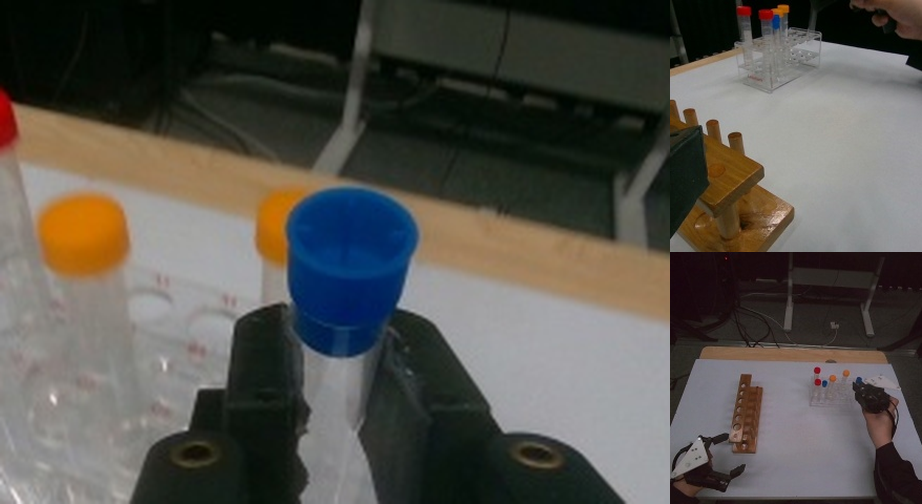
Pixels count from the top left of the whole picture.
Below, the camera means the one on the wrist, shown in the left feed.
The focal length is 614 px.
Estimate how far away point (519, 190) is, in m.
1.574
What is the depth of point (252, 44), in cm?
209.6
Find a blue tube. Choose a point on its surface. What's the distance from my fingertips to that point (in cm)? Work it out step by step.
Where the fingertips would meet: pixel (318, 361), depth ≈ 11.2 cm
Blue tube: pixel (348, 291), depth ≈ 6.4 cm
Ahead = object depth - fingertip depth = 6.4 - 11.2 = -4.8 cm
Right of the fingertips ≈ -0.1 cm
Down from the fingertips ≈ -1.0 cm
Total distance = sqrt(ahead^2 + right^2 + down^2) = sqrt((-4.8)^2 + (-0.1)^2 + (-1.0)^2) = 4.9 cm
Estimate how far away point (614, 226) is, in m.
1.454
